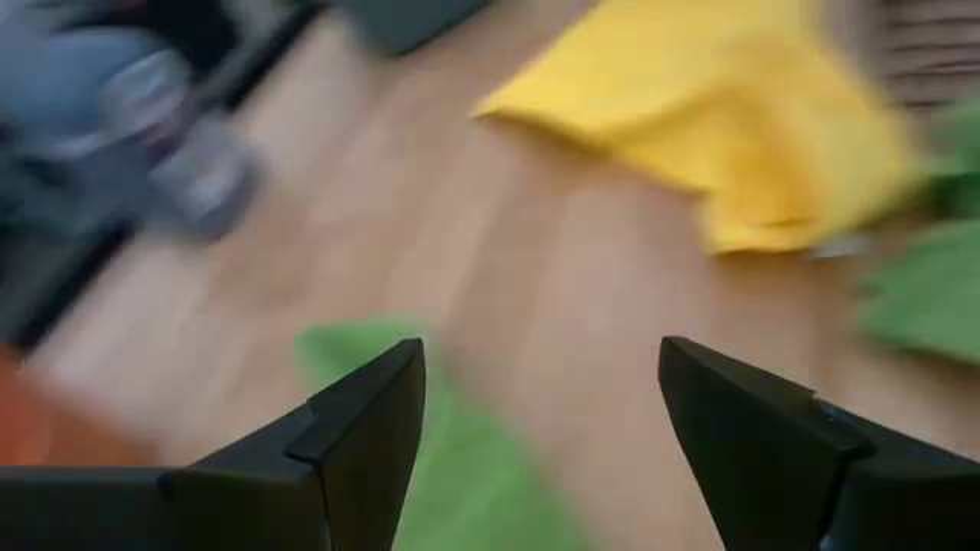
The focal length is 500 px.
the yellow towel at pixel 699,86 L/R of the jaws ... right
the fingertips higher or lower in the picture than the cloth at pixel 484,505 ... higher
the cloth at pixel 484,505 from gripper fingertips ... 14 cm
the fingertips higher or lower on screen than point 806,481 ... higher
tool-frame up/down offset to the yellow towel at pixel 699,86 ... up: 6 cm
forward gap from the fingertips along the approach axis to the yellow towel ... 25 cm
